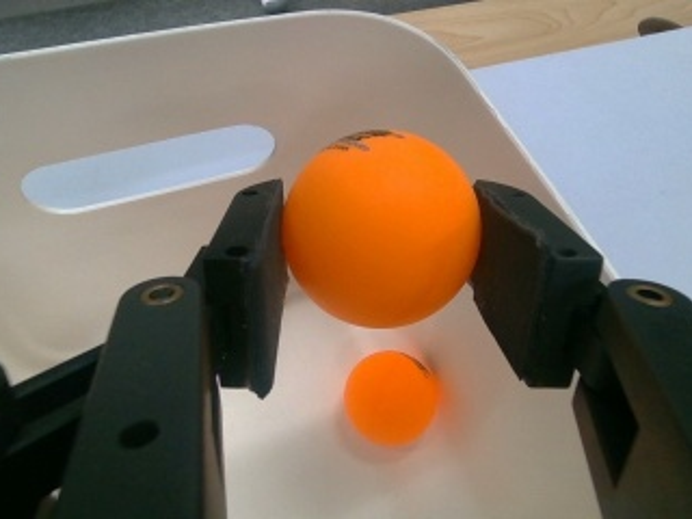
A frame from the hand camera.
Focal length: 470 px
What distance separates the orange ball at (x=381, y=228) from the camera? A rough figure will do. Answer: It's roughly 76 millimeters from the lens.
distance camera the white bin at (x=150, y=98)
A rough figure will do. Answer: 139 millimeters from the camera.
distance camera pixel (x=37, y=83)
A rough figure will do. Answer: About 124 millimeters.
